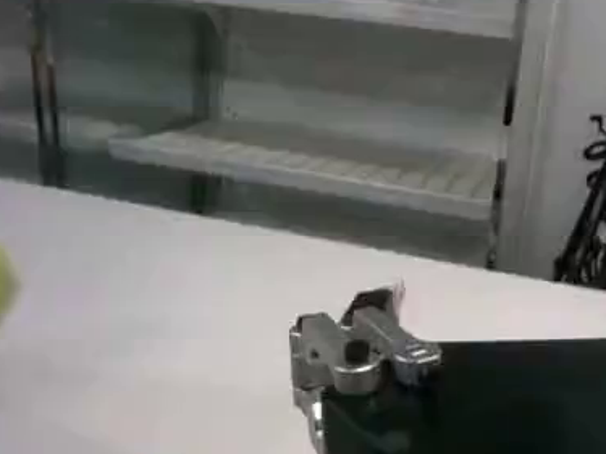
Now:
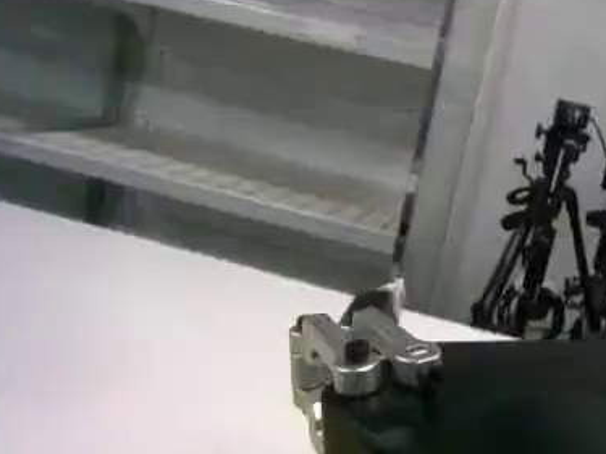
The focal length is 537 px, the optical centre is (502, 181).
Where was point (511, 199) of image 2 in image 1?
[587, 154]
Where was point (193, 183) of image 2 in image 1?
[291, 169]
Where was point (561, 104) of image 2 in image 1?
out of view
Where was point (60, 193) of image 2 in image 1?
[169, 187]
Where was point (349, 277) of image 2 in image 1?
[436, 242]
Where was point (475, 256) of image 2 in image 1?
[553, 212]
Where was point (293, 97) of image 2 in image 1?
[365, 76]
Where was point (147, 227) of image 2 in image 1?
[246, 211]
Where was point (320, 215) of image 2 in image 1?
[413, 189]
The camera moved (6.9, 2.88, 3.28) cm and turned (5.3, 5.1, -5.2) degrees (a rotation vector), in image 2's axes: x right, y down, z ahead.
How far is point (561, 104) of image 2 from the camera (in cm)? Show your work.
Match in image 1: out of view, so can't triangulate
Depth ≈ 101.8 cm
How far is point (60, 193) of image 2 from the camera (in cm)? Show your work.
Match in image 1: (169, 187)
Lens distortion: too large to triangulate
Depth ≈ 132.1 cm
